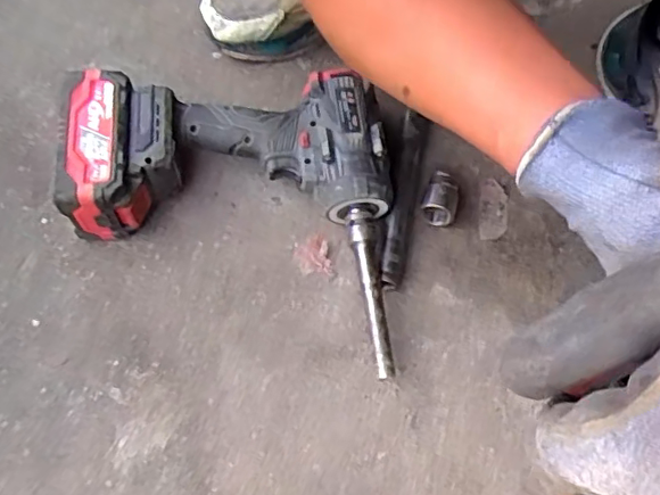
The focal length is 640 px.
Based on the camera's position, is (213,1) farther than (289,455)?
Yes

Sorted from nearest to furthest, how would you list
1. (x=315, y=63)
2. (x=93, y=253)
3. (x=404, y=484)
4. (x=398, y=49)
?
(x=398, y=49)
(x=404, y=484)
(x=93, y=253)
(x=315, y=63)

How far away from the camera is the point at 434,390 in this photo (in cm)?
47.7

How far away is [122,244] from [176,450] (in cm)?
16.4

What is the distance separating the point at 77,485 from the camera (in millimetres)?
439

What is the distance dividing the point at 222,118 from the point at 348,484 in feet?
0.931

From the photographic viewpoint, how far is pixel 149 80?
0.550 meters

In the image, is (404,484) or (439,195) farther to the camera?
(439,195)

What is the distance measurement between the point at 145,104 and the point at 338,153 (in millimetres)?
148

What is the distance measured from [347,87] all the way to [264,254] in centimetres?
14.7

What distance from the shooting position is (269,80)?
1.841 feet

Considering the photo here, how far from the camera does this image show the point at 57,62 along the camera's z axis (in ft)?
1.770

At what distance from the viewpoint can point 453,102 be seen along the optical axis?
12.21 inches

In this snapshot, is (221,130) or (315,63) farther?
(315,63)

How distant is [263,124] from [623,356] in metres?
0.362

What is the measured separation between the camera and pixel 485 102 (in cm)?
29.8

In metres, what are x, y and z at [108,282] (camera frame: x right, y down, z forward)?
(-0.172, 0.027, 0.494)

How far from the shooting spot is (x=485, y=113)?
0.298m

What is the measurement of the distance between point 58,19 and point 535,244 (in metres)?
0.451

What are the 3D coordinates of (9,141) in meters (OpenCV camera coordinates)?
(-0.263, -0.087, 0.520)

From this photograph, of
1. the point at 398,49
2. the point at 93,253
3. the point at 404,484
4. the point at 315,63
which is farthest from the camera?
the point at 315,63

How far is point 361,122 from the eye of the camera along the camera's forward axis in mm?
488

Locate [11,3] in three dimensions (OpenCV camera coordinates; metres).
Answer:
(-0.277, -0.212, 0.550)
